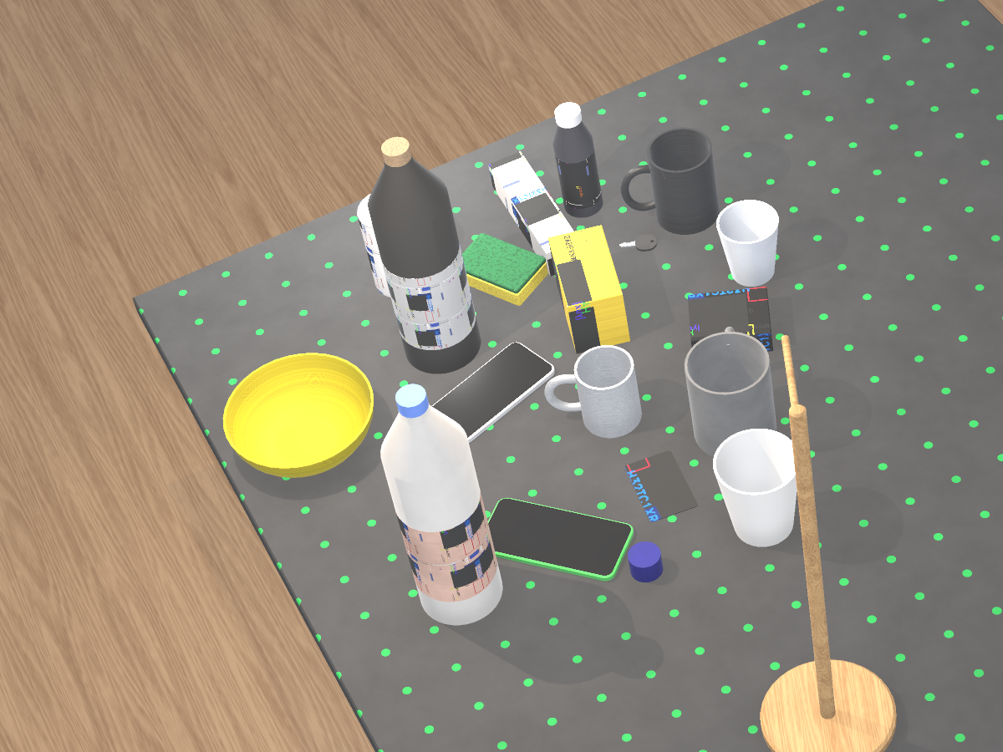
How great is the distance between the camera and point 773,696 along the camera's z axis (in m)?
2.650

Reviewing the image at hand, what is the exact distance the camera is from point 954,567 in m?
2.741

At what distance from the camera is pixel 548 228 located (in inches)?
122.27

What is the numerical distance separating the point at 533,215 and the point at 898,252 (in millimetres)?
424

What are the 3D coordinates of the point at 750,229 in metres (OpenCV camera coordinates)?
(0.284, -0.167, 3.053)

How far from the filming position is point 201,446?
4.091 metres

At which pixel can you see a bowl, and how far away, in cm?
(299, 414), 301.2 cm

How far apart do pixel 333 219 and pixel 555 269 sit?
1.080 ft

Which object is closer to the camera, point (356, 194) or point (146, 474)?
point (146, 474)

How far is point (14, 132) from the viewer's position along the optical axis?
15.273 ft

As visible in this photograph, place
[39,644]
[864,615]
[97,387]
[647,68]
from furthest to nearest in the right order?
[647,68], [97,387], [39,644], [864,615]

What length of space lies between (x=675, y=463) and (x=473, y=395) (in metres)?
0.251

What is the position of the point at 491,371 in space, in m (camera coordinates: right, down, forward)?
(-0.012, -0.005, 3.009)

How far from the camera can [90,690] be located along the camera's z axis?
12.487 feet

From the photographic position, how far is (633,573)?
2.784 m

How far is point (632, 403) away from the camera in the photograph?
9.531 ft

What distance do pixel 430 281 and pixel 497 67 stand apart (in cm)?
171.6

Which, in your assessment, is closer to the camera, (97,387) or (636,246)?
(636,246)

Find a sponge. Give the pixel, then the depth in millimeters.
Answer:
(503, 269), 3088 millimeters
